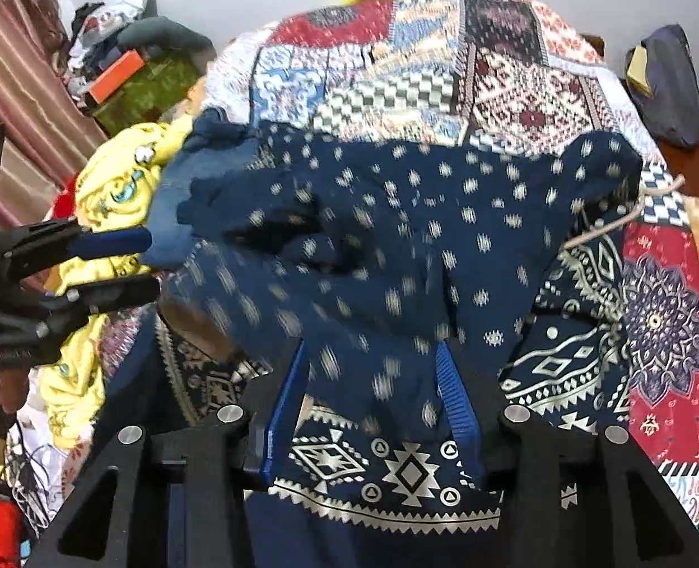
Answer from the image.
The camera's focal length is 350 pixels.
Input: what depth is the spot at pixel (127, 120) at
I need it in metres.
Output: Looks like 1.255 m.
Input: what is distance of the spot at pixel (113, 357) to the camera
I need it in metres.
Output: The depth is 0.363 m.
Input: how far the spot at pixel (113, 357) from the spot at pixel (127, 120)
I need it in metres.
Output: roughly 1.445 m
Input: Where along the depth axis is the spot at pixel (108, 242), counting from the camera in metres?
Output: 0.182 m or so.
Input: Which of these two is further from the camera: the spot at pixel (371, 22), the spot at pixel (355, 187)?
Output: The spot at pixel (371, 22) is further away.
